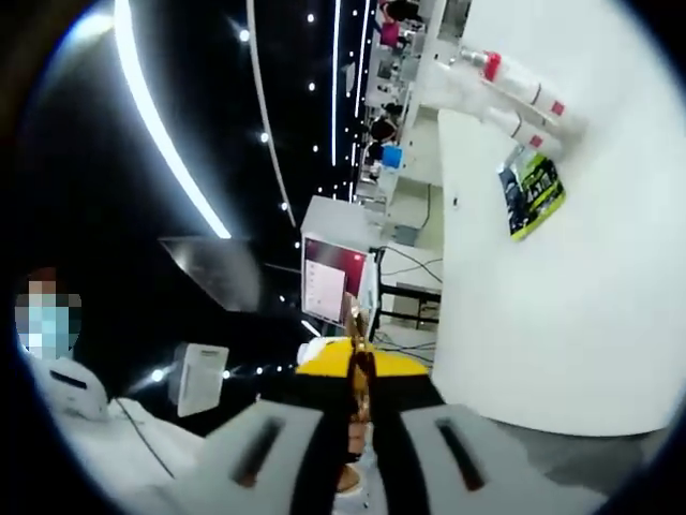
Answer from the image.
Of the white box at pixel (198, 378) and the red screen at pixel (325, 284), the one farther from the camera is the white box.
The camera is separated from pixel (489, 326) by 11.7 in.
In the real scene, the red screen at pixel (325, 284) and pixel (488, 350) are separated by 24.4 in, point to point.
The image puts pixel (236, 216) at a depth of 118.0 in.
Pixel (458, 111) is at a depth of 8.2 in.
The range from the camera to pixel (471, 337) is 13.6 in.
Between pixel (488, 350) and pixel (354, 167), the one more in the foreground is pixel (488, 350).
